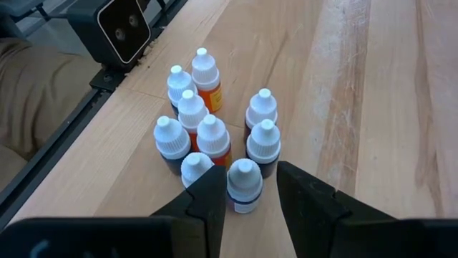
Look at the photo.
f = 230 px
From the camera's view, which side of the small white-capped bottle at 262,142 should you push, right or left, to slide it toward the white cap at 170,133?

Right

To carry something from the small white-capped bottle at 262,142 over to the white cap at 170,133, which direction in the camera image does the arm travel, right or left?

Left

